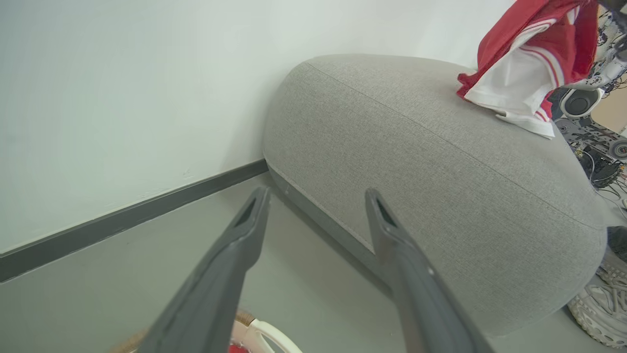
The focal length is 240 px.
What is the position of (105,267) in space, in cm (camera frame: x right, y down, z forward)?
(-33.0, 12.7, 35.1)

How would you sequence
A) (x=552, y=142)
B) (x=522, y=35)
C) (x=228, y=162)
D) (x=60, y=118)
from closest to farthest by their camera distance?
(x=60, y=118) < (x=522, y=35) < (x=552, y=142) < (x=228, y=162)

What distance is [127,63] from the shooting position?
27.5cm

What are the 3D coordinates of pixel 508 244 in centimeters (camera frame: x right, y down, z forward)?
(23.7, 7.1, 28.3)

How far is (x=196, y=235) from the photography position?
442 mm

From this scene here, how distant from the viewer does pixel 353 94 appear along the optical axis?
35.8cm

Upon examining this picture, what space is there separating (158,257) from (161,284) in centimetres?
5.2

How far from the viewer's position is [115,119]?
0.987 ft

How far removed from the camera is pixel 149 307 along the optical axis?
1.096 feet

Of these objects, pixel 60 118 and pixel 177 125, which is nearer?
pixel 60 118

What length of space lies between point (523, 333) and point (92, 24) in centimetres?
89.9

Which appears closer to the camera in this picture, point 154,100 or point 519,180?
point 519,180

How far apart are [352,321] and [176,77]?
48.7 centimetres

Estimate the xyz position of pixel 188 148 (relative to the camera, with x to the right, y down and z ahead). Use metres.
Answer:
(-0.227, -0.069, 0.415)

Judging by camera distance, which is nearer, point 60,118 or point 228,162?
point 60,118

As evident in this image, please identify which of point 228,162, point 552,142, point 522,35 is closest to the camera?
point 522,35

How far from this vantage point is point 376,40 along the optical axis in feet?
2.078

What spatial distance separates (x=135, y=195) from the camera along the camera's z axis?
0.389m

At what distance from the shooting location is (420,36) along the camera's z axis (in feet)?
2.642

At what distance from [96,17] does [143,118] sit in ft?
0.424

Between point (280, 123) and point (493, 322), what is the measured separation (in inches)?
18.08

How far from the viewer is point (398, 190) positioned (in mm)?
340

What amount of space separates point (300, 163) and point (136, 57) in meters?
0.274
